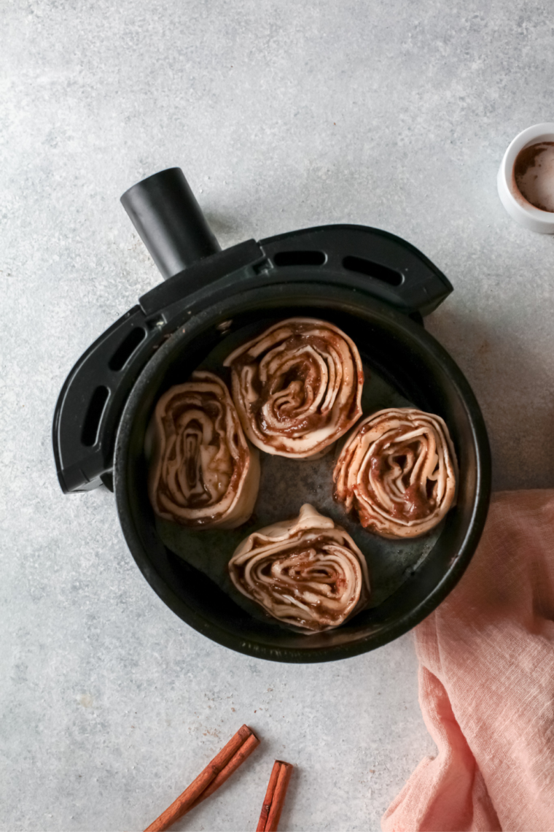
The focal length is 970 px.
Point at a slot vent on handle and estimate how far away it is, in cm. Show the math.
Position in the image: (94, 416)
Endpoints: (85, 447), (103, 385)
Size in pixels = sqrt((103 - 85)^2 + (447 - 385)^2) = 65 px
Real size: about 3.4 cm
Distance from the camera = focal length * real size / size in pixels = 970 * 3.4 / 65 = 50.7 cm
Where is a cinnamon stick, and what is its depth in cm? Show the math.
Position in the image: (229, 768)
Endpoints: (192, 808), (256, 737)
Size in pixels = sqrt((256 - 192)^2 + (808 - 737)^2) = 96 px
Real size: about 5.7 cm
Distance from the camera = focal length * real size / size in pixels = 970 * 5.7 / 96 = 57.6 cm
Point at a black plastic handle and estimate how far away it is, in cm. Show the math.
Position in the image: (170, 221)
Endpoints: (147, 178), (192, 263)
Size in pixels = sqrt((192 - 147)^2 + (263 - 178)^2) = 96 px
Real size: about 5.3 cm
Distance from the camera = focal length * real size / size in pixels = 970 * 5.3 / 96 = 53.6 cm
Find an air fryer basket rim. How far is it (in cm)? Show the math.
Position in the image: (320, 303)
Endpoints: (307, 286), (310, 659)
Size in pixels = sqrt((310 - 307)^2 + (659 - 286)^2) = 373 px
Real size: about 19.1 cm
Distance from the camera = focal length * real size / size in pixels = 970 * 19.1 / 373 = 49.7 cm
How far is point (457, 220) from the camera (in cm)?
59.1
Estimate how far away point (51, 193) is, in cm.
60.0
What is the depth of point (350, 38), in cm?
59.8
